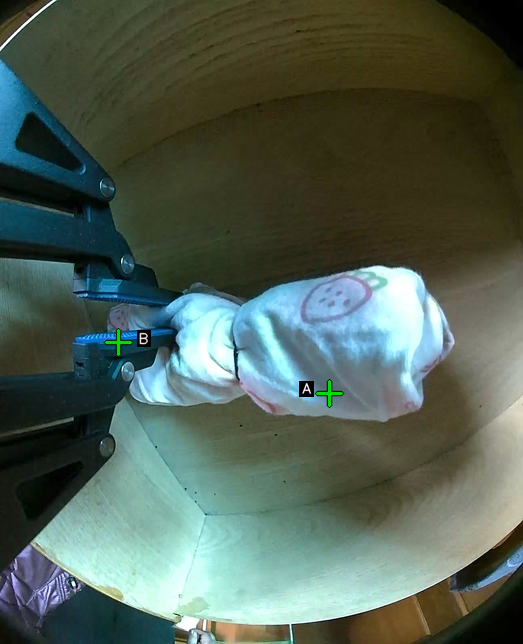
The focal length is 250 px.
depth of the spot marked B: 0.069 meters
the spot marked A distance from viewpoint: 0.065 meters
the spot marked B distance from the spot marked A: 0.064 meters
